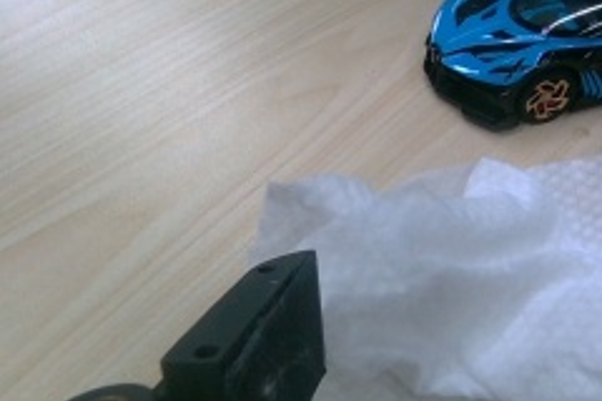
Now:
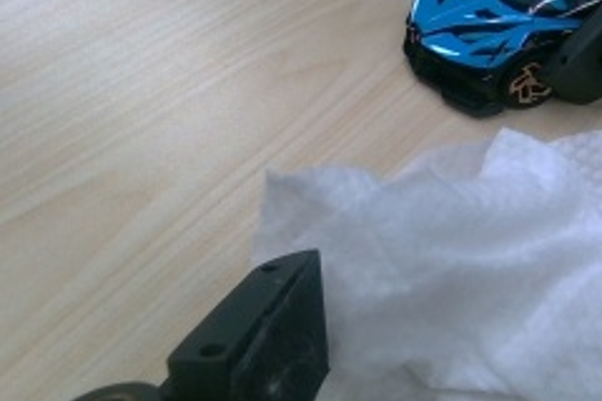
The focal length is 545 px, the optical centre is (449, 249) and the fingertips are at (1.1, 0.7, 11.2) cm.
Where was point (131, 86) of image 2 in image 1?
[134, 112]
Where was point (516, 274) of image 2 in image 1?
[498, 284]
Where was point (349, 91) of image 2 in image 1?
[341, 115]
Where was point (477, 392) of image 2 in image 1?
[460, 398]
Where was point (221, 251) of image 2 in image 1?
[217, 270]
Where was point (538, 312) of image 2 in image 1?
[515, 322]
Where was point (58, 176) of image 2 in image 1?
[65, 199]
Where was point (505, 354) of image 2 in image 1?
[485, 362]
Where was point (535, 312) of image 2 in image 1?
[513, 323]
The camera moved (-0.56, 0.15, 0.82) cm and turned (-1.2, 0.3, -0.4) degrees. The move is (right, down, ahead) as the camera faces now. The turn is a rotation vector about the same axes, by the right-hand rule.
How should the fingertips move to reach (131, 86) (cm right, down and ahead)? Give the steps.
Match in image 1: (134, 112)
Lens distortion: small
Corrected for the turn = (134, 112) rotated by (1.2, -0.3, 0.4) degrees = (129, 97)
Parallax in y = 97 - 86 = 11 px
Pixels from centre = 97 - 249 = -152 px
Depth = (focal length · move down - pixels from centre · move ahead) / parallax = (545 · 0.15 - (-152) · 0.82) / 11 = (81.75 - (-124.64)) / 11 = 206.39 / 11 = 18.8 cm
Right of the camera ≈ -11.1 cm
Down from the camera ≈ -5.7 cm
From the fingertips = (right, down, depth) - fingertips = (-11.1, -5.7, 18.8) - (1.1, 0.7, 11.2) = (-12.2, -6.4, 7.6) cm
Would closing now pinch that exact spot? no
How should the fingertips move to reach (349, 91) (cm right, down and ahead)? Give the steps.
Match in image 1: (341, 115)
Lens distortion: small
Corrected for the turn = (341, 115) rotated by (1.2, -0.3, 0.4) degrees = (338, 102)
Parallax in x = 338 - 349 = -11 px
Pixels from centre = 338 - 449 = -111 px
Depth = (focal length · move right - pixels from centre · move ahead) / parallax = (545 · (-0.56) - (-111) · 0.82) / (-11) = (-305.2 - (-91.02)) / (-11) = -214.18 / (-11) = 19.5 cm
Right of the camera = (x - centre x) · depth / focal length = (349 - 449) · 19.5 / 545 = -3.6 cm
Down from the camera = (y - centre y) · depth / focal length = (91 - 249) · 19.5 / 545 = -5.7 cm
From the fingertips = (right, down, depth) - fingertips = (-3.6, -5.7, 19.5) - (1.1, 0.7, 11.2) = (-4.7, -6.4, 8.3) cm
Would closing now pinch that exact spot? no
